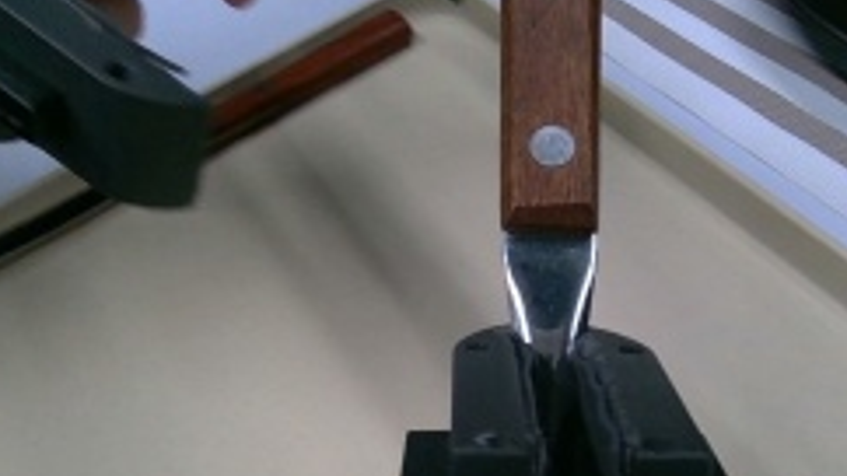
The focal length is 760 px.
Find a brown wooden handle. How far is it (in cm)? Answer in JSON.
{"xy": [551, 22], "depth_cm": 8.9}
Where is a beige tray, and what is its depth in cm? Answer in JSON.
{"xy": [103, 432], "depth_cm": 22.1}
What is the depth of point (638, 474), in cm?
6.8
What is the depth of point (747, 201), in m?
0.215
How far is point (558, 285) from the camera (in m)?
0.092
